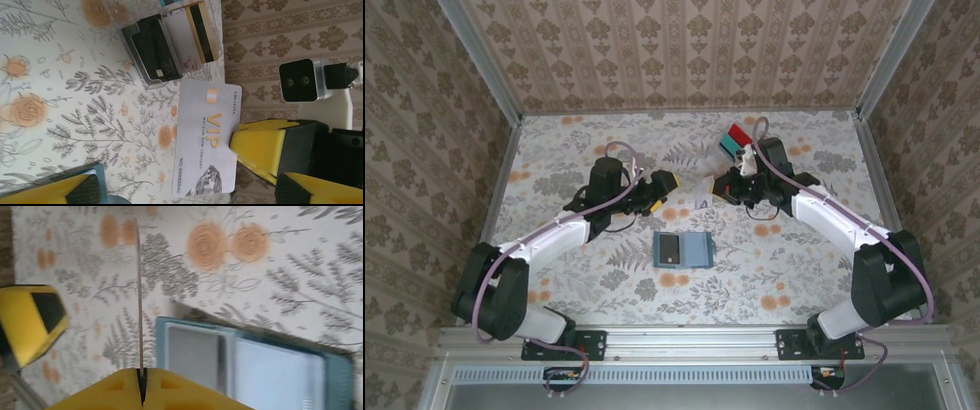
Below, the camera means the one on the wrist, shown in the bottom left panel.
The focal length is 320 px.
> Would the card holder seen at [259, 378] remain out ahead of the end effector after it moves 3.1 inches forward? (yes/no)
yes
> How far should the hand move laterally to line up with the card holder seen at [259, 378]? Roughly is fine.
right 0.09 metres
